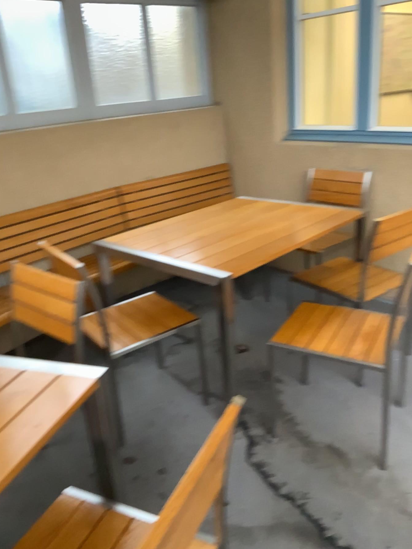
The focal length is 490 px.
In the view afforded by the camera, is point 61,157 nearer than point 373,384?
No

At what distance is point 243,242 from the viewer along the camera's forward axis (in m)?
2.30

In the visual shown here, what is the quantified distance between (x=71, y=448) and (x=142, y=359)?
78cm

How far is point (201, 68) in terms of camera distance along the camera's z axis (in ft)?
12.8

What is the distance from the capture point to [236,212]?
283 centimetres

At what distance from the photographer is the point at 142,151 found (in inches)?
142

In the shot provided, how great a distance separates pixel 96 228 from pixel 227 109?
1.45 metres

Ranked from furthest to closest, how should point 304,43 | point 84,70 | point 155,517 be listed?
1. point 304,43
2. point 84,70
3. point 155,517

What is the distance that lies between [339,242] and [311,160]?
84 centimetres

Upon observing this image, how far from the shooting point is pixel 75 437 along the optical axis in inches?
86.3

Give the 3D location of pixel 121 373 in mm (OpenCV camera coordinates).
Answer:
(-455, 532, 2659)

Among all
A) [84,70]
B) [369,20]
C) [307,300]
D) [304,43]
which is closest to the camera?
[307,300]

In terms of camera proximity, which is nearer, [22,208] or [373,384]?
[373,384]

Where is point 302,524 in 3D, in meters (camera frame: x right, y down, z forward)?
(0.33, 0.85, 1.70)

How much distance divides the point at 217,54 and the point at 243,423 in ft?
9.26

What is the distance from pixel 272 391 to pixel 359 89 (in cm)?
201

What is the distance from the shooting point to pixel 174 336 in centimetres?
308

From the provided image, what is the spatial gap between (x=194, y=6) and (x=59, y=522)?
370 centimetres

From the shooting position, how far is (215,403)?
2413 mm

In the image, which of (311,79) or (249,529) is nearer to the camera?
(249,529)

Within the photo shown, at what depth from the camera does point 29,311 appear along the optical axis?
1.79 metres

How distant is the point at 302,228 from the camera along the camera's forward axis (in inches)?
98.0

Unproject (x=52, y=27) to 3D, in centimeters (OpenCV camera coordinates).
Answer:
(-97, -157, 308)
